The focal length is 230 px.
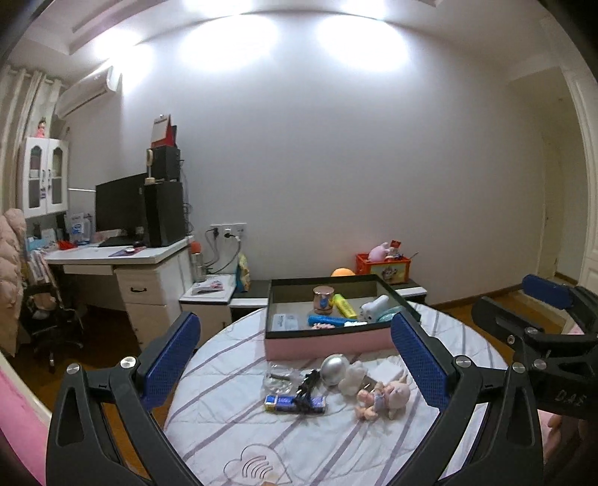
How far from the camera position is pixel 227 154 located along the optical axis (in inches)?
53.40

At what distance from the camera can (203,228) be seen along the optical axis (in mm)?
1452

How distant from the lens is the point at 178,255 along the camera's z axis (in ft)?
3.92

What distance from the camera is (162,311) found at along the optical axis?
3.276 feet

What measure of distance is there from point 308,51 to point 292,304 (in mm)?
1681

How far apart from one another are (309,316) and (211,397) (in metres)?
0.25

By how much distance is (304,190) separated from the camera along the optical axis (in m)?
1.43

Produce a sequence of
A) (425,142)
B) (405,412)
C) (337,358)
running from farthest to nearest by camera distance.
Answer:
(425,142)
(337,358)
(405,412)

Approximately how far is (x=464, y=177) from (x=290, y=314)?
187.0 centimetres

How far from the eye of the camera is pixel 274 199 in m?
1.43

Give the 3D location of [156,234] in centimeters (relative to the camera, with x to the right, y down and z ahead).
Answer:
(-75.4, -6.0, 111.2)

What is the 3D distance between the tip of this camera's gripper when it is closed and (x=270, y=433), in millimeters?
201

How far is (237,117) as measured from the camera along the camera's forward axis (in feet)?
4.28

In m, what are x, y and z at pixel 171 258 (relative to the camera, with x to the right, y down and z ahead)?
(-0.649, 0.069, 1.105)

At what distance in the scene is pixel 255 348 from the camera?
14.79 inches

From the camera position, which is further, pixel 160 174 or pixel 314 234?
pixel 314 234

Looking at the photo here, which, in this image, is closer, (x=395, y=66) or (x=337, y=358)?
(x=337, y=358)

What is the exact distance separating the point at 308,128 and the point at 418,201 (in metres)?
0.93

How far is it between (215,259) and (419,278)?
4.993ft

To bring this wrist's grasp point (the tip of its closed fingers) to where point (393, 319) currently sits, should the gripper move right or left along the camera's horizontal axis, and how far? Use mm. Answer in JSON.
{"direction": "right", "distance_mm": 50}

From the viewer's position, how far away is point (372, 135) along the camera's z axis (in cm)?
136.5

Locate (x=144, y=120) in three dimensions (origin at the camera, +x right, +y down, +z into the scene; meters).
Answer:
(-1.104, -0.929, 1.260)

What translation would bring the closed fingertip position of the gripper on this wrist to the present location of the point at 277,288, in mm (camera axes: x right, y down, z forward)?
(-39, 70, 426)

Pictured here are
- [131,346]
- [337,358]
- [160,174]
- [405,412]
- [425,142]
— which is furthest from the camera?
[425,142]

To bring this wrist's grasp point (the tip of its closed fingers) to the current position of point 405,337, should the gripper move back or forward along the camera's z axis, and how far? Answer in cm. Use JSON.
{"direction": "back", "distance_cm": 4.1}

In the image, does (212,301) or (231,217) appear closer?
(212,301)

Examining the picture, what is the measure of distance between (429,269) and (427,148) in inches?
36.73
